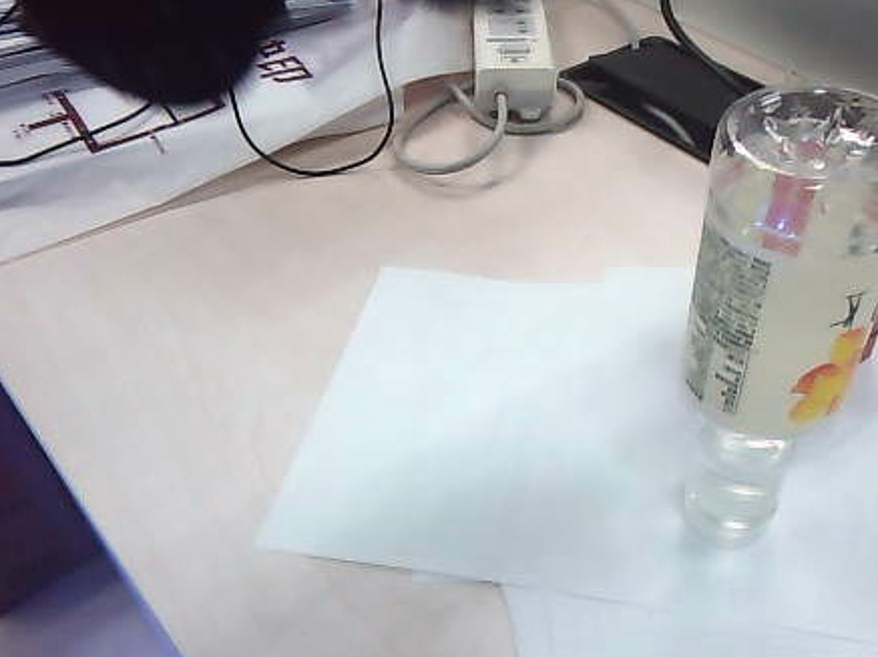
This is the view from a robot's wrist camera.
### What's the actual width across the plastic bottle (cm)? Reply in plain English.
The plastic bottle: about 6.3 cm.

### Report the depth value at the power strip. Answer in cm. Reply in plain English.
Approximately 67.3 cm.

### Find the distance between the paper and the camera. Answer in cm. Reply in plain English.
Around 47.0 cm.

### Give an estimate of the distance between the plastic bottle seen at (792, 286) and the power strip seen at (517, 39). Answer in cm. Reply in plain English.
The distance is about 45.9 cm.

